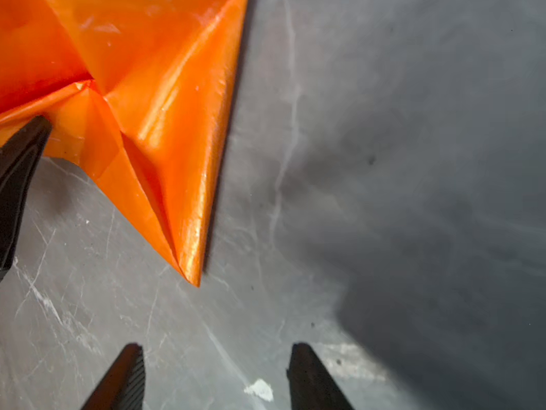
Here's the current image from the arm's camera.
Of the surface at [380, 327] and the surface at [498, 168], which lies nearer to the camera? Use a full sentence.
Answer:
Of the two, the surface at [380, 327] and the surface at [498, 168], the one nearest the camera is the surface at [498, 168].
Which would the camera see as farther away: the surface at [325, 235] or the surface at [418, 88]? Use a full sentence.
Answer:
Of the pair the surface at [325, 235] and the surface at [418, 88], the one farther out is the surface at [325, 235].
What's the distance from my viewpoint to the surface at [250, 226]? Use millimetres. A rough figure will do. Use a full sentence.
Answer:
The estimated depth of the surface at [250, 226] from the camera is 126 millimetres.
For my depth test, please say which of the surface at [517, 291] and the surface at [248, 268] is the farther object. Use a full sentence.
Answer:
Seen from the camera, of the surface at [517, 291] and the surface at [248, 268] the further one is the surface at [248, 268].
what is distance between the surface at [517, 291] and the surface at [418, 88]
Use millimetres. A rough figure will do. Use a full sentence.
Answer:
Between the surface at [517, 291] and the surface at [418, 88], the distance is 47 millimetres.
